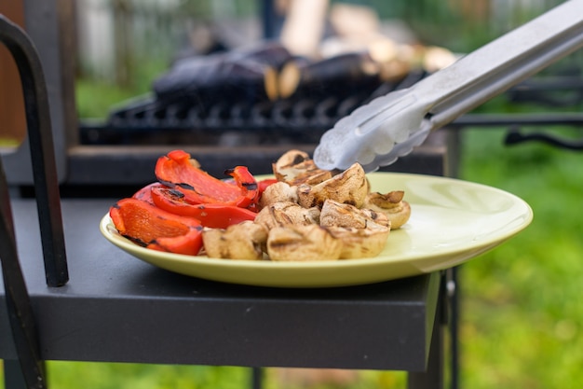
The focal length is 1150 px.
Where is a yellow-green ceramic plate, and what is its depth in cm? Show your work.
Pixel: (405, 251)
Opposite edges: (115, 243), (532, 214)
Span in pixels = √((532 − 115)² + (243 − 214)²) = 418 px
Actual span ≈ 24.9 cm
Distance = focal length × actual span / span in pixels = 1150 × 24.9 / 418 = 68.5 cm
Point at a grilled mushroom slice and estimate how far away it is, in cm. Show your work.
Pixel: (303, 243)
Opposite edges: (267, 243), (342, 245)
Span in pixels = √((342 − 267)² + (245 − 243)²) = 75 px
Actual span ≈ 4.0 cm
Distance = focal length × actual span / span in pixels = 1150 × 4.0 / 75 = 61.3 cm
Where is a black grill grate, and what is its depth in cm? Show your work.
Pixel: (232, 119)
Opposite edges: (81, 133), (425, 75)
Span in pixels = √((425 − 81)² + (133 − 75)²) = 349 px
Actual span ≈ 36.2 cm
Distance = focal length × actual span / span in pixels = 1150 × 36.2 / 349 = 119.3 cm
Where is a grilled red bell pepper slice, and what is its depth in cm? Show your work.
Pixel: (199, 210)
Opposite edges: (152, 196), (253, 219)
Span in pixels = √((253 − 152)² + (219 − 196)²) = 104 px
Actual span ≈ 6.3 cm
Distance = focal length × actual span / span in pixels = 1150 × 6.3 / 104 = 69.7 cm
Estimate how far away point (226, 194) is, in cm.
73.3
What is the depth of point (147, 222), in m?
0.67
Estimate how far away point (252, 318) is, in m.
0.64
